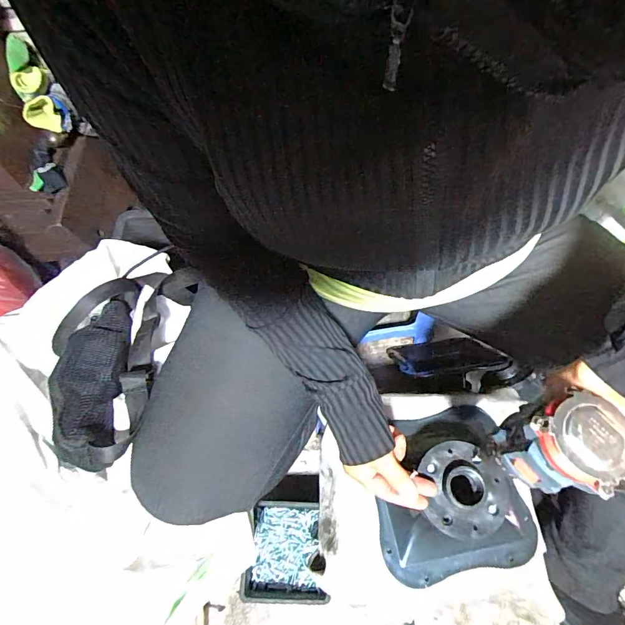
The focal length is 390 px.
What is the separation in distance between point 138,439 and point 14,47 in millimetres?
654

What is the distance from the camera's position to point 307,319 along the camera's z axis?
0.396 metres

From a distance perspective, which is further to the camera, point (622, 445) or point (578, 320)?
point (578, 320)

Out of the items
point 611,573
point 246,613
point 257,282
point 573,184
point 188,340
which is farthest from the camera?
point 246,613

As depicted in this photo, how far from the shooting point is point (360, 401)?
15.42 inches

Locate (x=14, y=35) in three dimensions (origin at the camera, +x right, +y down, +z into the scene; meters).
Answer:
(-0.471, -0.436, 0.612)

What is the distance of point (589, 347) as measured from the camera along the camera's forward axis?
585 millimetres

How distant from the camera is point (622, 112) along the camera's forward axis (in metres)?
0.182

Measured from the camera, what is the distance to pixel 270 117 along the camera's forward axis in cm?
25.7

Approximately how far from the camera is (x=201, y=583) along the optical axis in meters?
0.669

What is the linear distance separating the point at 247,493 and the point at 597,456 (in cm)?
31.9

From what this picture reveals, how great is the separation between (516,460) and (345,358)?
0.569 ft

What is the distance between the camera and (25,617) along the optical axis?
613 mm

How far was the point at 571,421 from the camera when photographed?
0.811 ft

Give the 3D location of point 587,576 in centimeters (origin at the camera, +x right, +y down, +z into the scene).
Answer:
(39.3, 37.6, 55.4)

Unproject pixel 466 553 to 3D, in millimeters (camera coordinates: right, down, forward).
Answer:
(180, 282, 455)

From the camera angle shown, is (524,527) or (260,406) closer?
(260,406)

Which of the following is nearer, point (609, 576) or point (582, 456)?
point (582, 456)

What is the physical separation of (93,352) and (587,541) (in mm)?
691

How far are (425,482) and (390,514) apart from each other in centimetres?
8.6

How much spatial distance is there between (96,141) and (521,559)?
0.908 metres

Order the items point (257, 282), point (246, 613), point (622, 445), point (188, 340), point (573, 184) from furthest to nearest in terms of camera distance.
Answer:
1. point (246, 613)
2. point (188, 340)
3. point (257, 282)
4. point (622, 445)
5. point (573, 184)

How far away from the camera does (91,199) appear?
2.154 ft
